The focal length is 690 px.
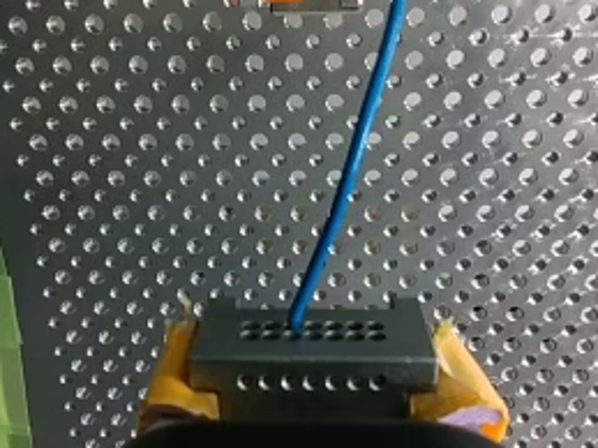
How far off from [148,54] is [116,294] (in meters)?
0.142

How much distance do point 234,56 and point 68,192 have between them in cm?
12.3

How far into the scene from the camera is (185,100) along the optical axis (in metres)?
0.366

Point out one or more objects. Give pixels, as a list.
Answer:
- grey connector [308,340]

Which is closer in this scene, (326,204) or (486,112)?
(486,112)

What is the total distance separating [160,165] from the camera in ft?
1.238

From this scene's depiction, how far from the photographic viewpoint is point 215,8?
346 millimetres

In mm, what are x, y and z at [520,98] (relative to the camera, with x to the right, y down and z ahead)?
(110, -63, 349)

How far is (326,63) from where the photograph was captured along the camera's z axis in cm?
35.2

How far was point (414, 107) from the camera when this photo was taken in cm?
35.7

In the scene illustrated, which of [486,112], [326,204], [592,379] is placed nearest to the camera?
[486,112]

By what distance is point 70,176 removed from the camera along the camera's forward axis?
38.4 centimetres

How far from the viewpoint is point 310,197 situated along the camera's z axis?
37.7 cm

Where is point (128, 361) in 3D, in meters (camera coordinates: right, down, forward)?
(-0.105, 0.084, 0.424)

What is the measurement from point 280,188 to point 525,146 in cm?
12.9

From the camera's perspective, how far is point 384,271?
389 millimetres

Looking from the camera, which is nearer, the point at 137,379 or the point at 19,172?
the point at 19,172

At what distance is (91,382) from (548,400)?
279mm
